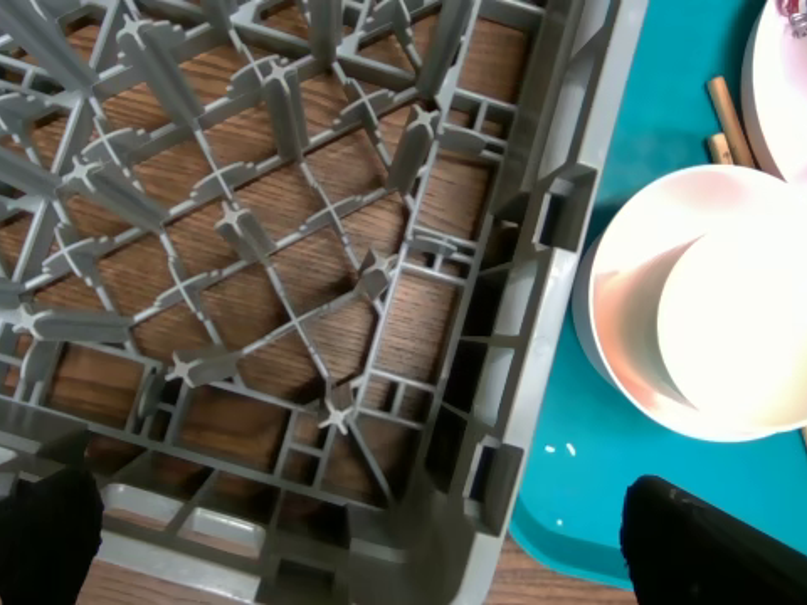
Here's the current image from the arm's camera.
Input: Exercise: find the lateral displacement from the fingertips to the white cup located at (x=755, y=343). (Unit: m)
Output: It's 0.14 metres to the right.
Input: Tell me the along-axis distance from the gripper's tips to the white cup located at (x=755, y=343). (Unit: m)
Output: Close to 0.10 metres.
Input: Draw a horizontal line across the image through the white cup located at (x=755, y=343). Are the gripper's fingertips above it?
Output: No.
